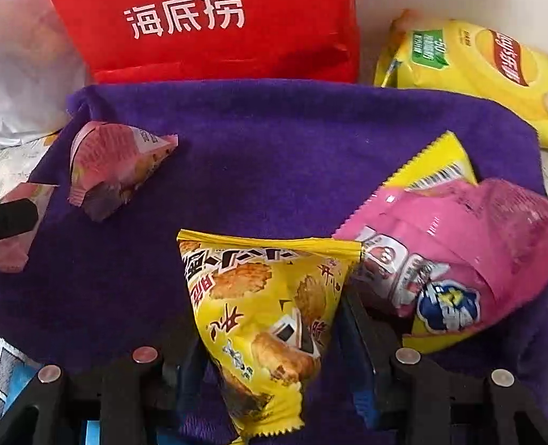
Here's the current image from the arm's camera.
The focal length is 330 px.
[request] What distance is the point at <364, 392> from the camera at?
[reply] 0.074 m
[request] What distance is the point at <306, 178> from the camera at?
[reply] 0.201 m
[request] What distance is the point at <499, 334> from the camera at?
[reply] 0.116 m
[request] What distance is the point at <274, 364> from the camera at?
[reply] 0.073 m
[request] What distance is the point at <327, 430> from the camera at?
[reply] 0.116 m
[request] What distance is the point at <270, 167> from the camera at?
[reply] 0.210 m
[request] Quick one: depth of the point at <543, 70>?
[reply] 0.180 m
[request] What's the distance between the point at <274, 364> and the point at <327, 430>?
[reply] 0.072 m
